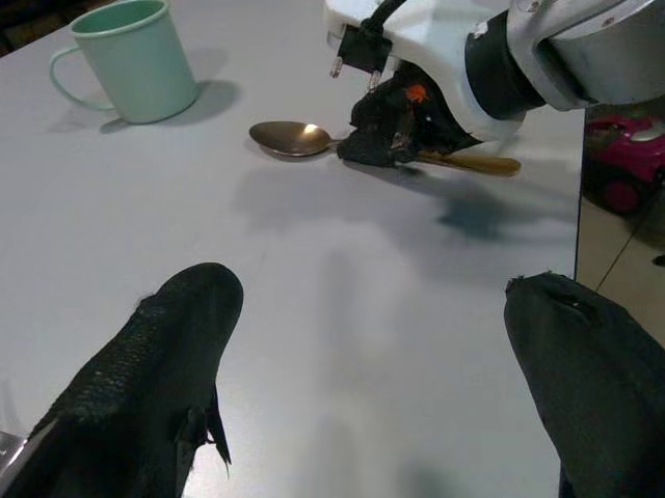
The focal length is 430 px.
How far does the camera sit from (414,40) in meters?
0.19

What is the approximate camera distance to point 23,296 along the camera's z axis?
0.797ft

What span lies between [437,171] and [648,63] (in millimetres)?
135

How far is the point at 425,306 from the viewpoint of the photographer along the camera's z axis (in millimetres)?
211

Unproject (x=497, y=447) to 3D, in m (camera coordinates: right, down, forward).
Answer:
(0.062, 0.076, 0.163)

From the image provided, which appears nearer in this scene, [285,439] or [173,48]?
[285,439]

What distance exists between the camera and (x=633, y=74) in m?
0.15

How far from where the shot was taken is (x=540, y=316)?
0.08 metres

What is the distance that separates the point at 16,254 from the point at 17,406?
11.8 centimetres

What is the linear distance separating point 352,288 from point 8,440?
167 mm

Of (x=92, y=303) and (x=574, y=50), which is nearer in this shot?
(x=574, y=50)

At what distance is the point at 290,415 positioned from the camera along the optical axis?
0.18 metres

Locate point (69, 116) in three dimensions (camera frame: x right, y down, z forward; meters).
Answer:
(-0.252, -0.126, 0.392)

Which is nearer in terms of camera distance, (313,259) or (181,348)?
(181,348)

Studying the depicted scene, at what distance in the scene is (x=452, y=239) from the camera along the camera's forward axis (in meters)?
0.24

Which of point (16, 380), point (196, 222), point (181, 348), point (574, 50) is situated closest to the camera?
point (181, 348)

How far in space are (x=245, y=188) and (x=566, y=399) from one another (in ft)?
0.80

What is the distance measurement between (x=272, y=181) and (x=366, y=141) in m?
0.07

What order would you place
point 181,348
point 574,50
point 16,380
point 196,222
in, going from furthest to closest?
point 196,222 > point 16,380 > point 574,50 > point 181,348

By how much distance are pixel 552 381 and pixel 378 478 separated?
0.10m

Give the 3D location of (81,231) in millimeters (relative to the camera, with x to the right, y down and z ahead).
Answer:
(-169, -12, 276)

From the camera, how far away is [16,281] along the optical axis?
0.25 metres

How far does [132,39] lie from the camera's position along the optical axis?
1.049ft
